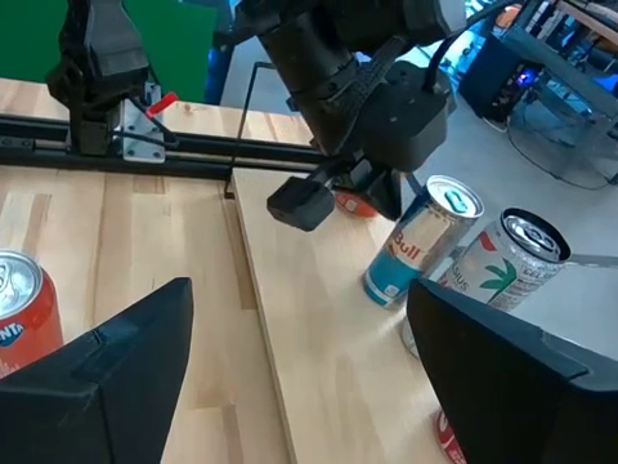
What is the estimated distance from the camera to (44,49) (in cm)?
121.1

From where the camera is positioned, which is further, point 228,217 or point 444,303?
point 228,217

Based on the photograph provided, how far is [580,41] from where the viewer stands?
322.6 centimetres

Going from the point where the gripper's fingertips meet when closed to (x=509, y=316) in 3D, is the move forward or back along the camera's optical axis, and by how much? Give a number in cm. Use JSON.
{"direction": "back", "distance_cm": 2.4}

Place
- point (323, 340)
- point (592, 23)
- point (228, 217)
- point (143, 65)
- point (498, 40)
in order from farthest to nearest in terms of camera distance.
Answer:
point (498, 40) → point (592, 23) → point (228, 217) → point (143, 65) → point (323, 340)

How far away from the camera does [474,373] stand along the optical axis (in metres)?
0.08

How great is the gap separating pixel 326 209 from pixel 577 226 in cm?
268.6

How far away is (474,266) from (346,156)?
0.418 ft

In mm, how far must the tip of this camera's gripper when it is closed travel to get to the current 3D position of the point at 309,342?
277

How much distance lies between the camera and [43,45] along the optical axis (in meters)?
1.20

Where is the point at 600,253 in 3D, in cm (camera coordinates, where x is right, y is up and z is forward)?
(157.1, -11.4, 240.1)

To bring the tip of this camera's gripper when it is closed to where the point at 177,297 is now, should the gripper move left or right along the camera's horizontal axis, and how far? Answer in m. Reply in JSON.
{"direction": "left", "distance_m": 0.029}

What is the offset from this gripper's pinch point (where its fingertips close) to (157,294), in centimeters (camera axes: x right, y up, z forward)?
(-3.5, 0.3, -1.8)

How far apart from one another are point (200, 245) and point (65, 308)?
15.4 centimetres

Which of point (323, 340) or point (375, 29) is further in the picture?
point (323, 340)

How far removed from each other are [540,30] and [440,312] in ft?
13.06

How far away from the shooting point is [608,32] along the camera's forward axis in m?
2.65

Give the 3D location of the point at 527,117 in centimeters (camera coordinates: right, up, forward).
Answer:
(165.9, 87.3, 333.5)

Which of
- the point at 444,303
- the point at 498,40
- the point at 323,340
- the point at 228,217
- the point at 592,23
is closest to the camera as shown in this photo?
the point at 444,303

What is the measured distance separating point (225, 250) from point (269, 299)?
0.353ft

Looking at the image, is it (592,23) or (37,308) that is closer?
(37,308)

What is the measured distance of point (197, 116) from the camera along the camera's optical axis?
64.0 centimetres

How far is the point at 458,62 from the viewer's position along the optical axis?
3610mm

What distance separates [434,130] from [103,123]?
1.190ft

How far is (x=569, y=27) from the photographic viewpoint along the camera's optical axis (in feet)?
10.62

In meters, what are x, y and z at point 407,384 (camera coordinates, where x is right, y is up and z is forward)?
(0.086, -0.134, 0.378)

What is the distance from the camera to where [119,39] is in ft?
1.32
